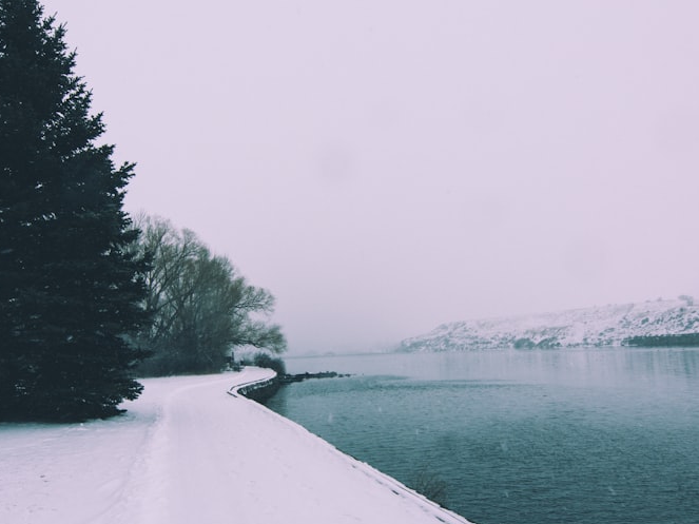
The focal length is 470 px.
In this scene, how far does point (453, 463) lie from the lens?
15422 millimetres

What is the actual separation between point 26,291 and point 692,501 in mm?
17363

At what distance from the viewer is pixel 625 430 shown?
21.0 metres

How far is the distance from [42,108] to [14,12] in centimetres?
299

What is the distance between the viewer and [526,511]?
36.4 ft

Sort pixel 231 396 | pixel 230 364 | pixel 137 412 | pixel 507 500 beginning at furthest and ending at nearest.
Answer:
pixel 230 364 → pixel 231 396 → pixel 137 412 → pixel 507 500

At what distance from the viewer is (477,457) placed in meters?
16.3

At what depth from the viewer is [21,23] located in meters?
13.5

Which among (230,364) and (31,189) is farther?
(230,364)

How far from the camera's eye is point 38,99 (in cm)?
1307

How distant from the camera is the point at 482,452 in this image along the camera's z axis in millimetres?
16959

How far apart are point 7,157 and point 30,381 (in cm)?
632

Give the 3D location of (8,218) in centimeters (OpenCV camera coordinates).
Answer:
(-923, -116, 1187)

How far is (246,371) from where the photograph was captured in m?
49.0

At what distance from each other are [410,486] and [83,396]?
927 cm

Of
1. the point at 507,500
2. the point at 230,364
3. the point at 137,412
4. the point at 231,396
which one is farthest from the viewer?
the point at 230,364

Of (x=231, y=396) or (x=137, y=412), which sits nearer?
(x=137, y=412)

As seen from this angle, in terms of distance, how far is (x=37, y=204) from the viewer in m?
12.2

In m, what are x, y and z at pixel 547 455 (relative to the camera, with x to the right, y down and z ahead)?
(6.71, 6.71, 16.45)

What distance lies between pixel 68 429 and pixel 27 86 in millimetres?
9761

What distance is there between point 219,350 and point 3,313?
35.5 m

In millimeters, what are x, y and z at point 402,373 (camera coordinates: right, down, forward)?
(8490, 18889, 78466)
